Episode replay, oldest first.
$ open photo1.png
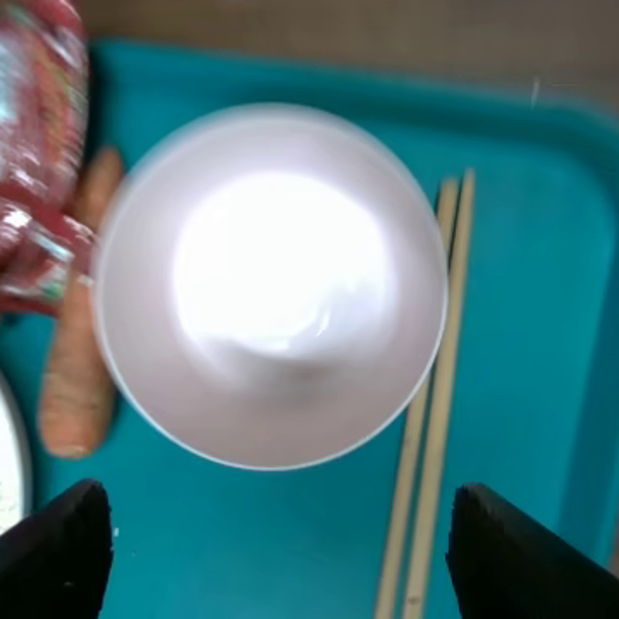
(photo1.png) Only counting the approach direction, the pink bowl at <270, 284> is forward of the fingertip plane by 0.125 meters.
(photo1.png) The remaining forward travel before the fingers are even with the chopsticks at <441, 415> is 0.115 meters.
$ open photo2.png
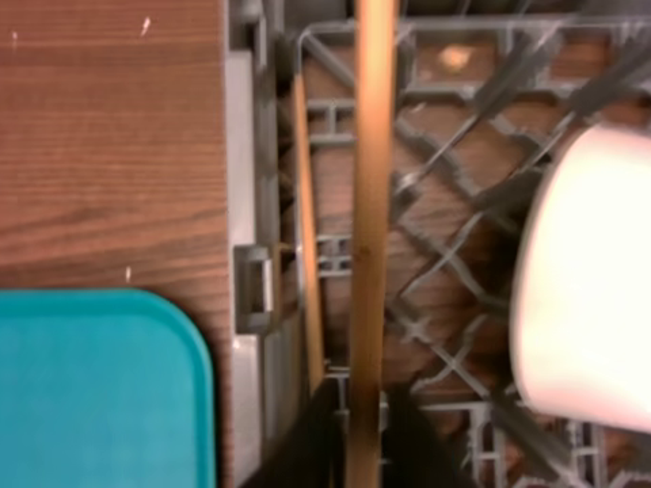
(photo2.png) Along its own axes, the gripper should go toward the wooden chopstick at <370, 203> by 0.002 meters right and 0.042 meters up.
